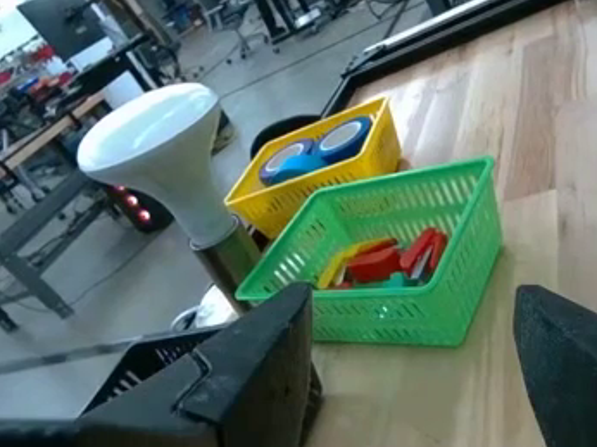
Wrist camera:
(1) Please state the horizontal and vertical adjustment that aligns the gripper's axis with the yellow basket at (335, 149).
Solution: You'd move 4.6 cm to the left and 5.4 cm down.
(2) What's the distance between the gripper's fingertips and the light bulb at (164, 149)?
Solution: About 25.8 cm.
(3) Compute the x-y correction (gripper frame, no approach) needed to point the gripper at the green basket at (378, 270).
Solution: The sideways and vertical offset from the gripper's axis to the green basket at (378, 270) is 0.8 cm to the left and 11.0 cm down.
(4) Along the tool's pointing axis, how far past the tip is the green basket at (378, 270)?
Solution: 26.2 cm more.
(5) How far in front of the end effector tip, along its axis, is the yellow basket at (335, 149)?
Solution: The yellow basket at (335, 149) is 40.1 cm ahead.
